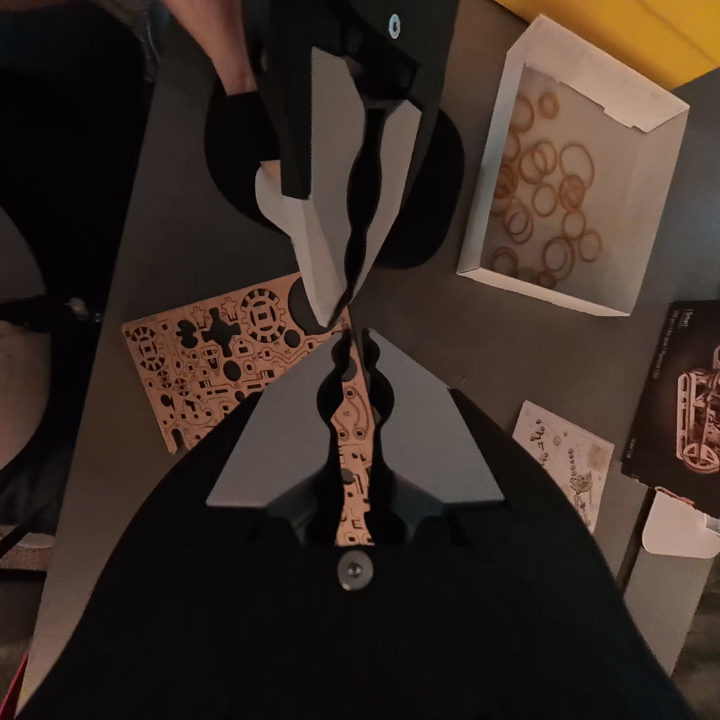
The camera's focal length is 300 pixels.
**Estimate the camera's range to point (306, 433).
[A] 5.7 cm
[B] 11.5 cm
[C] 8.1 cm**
[C]

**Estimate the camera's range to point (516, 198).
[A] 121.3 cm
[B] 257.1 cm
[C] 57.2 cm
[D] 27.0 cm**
[D]

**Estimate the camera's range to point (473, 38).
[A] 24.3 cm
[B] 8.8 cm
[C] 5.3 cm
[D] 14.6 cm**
[A]

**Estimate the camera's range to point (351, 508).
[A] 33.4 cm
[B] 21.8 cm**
[B]

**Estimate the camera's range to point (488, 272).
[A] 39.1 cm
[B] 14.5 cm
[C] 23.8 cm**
[C]

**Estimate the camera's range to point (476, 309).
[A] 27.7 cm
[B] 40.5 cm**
[A]

